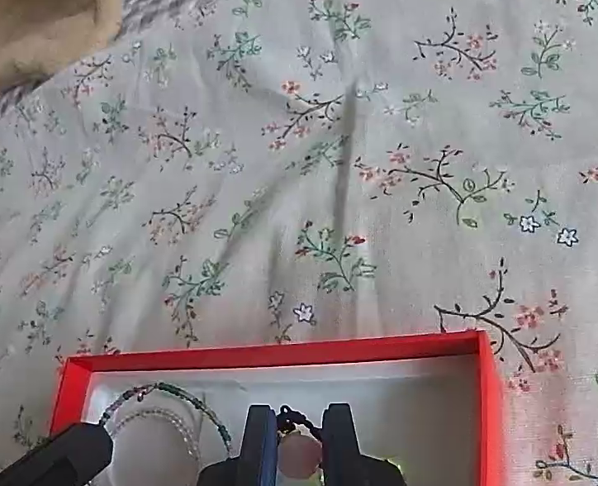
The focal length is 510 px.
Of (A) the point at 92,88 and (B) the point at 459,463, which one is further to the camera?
(A) the point at 92,88

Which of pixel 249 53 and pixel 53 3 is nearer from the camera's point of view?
pixel 249 53

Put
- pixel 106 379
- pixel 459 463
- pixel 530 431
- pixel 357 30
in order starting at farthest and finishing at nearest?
1. pixel 357 30
2. pixel 106 379
3. pixel 530 431
4. pixel 459 463

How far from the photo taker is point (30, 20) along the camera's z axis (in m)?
0.60

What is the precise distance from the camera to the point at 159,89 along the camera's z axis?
397 millimetres

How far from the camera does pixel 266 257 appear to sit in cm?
26.3

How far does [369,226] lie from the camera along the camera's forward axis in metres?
0.24

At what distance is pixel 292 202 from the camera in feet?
0.92

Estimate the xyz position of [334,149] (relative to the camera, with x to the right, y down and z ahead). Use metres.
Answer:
(0.021, -0.057, 0.303)

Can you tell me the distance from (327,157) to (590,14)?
0.20 m

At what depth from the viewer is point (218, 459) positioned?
6.89 inches

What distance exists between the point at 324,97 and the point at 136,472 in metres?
0.26

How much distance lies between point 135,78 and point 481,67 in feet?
0.92

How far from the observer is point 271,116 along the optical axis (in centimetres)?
35.3

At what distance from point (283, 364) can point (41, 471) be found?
0.09m

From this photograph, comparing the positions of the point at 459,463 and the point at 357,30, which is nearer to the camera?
the point at 459,463

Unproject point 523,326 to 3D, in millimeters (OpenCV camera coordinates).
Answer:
(89, 32, 186)

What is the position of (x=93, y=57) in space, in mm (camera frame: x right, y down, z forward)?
(-185, -172, 414)

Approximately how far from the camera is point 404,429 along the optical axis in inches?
5.77

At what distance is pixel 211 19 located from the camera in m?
0.38

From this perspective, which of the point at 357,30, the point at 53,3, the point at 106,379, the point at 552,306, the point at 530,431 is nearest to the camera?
the point at 530,431

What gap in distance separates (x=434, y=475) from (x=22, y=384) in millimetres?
275

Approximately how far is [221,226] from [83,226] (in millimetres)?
141
